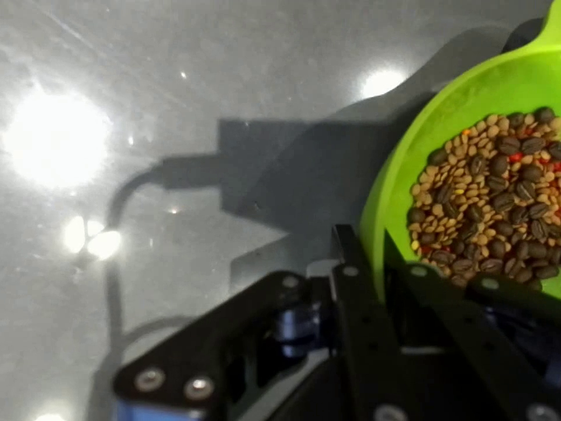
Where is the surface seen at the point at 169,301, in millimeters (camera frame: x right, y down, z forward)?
(-53, 43, 205)

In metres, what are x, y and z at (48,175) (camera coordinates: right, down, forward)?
(-0.101, -0.015, 0.188)

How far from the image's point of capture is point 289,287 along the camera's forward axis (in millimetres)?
117

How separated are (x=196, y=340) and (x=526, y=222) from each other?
0.600 ft

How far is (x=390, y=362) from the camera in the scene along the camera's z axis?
0.272 ft

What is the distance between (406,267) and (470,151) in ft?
0.32

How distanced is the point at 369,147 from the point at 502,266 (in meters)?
0.09

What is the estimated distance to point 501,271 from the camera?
208 mm

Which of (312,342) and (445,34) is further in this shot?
(445,34)

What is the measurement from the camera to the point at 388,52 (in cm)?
21.4

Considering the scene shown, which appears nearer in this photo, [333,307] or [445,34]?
[333,307]

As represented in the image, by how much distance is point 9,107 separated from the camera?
183mm

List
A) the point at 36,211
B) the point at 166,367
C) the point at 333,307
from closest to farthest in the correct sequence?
the point at 166,367, the point at 333,307, the point at 36,211

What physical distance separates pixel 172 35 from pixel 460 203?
154mm

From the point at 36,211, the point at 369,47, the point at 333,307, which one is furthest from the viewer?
the point at 369,47

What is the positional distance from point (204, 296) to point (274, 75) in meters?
0.11

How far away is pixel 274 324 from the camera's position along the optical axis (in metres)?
0.11

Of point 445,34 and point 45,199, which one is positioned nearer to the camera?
point 45,199

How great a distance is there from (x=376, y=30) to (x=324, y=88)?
0.04 metres

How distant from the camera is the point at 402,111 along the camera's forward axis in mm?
219

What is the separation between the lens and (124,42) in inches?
7.44

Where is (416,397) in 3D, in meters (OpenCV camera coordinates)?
(0.023, 0.032, 0.073)

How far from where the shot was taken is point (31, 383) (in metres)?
0.20
